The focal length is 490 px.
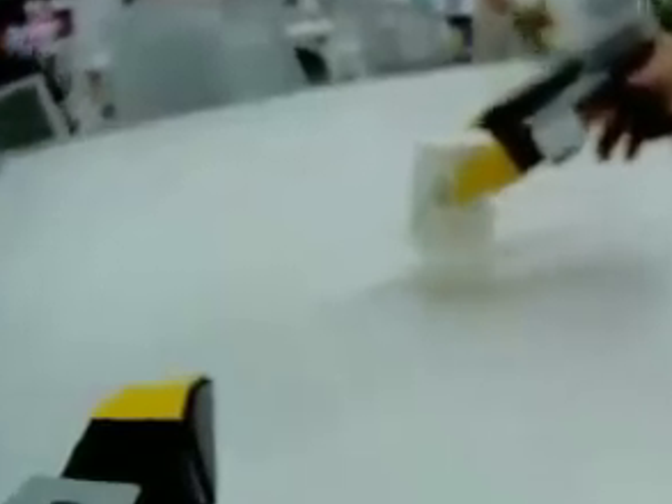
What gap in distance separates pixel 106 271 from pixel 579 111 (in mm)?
445

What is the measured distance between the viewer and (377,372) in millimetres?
314

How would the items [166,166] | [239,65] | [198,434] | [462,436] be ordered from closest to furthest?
[198,434]
[462,436]
[166,166]
[239,65]

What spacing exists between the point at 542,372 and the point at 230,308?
241 millimetres

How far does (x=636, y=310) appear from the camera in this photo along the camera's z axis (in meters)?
0.318

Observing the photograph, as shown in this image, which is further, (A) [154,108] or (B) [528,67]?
(B) [528,67]

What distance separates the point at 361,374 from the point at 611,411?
158 millimetres

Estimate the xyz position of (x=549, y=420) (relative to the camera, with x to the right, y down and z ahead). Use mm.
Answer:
(117, 103, 254)

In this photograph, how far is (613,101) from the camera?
0.870ft

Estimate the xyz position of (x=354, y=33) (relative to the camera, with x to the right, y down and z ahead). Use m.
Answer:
(0.059, -1.117, 2.350)

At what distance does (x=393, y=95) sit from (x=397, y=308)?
0.755 m

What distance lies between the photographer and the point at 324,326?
0.362 meters

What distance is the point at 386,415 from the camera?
28.1 cm

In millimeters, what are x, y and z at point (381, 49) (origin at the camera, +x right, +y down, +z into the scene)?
(213, -1061, 2415)

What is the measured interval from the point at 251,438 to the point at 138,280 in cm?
22.6

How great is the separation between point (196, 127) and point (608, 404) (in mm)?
863

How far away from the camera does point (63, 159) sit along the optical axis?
824 mm

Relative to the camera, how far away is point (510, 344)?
0.317 m

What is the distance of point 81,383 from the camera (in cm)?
32.1

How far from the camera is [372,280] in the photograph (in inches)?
16.06

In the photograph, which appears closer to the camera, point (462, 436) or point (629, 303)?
point (462, 436)

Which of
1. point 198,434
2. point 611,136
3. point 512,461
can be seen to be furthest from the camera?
point 611,136

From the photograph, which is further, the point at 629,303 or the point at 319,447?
the point at 629,303
